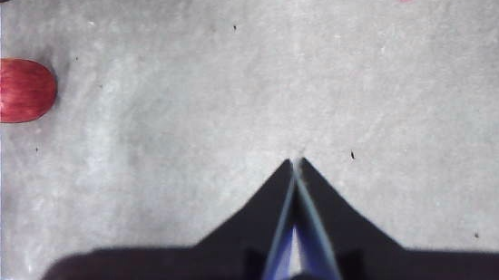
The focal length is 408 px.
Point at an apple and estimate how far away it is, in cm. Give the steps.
Position in the image: (24, 89)
Opposite edges: (29, 60), (29, 121)
Apparent span = 121 - 60 = 61 px
Real span ≈ 6.9 cm
Distance = focal length · real span / apparent span = 408 · 6.9 / 61 = 46.2 cm
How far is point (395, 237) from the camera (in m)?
0.31
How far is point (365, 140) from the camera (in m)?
0.33
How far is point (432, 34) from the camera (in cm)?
31.4
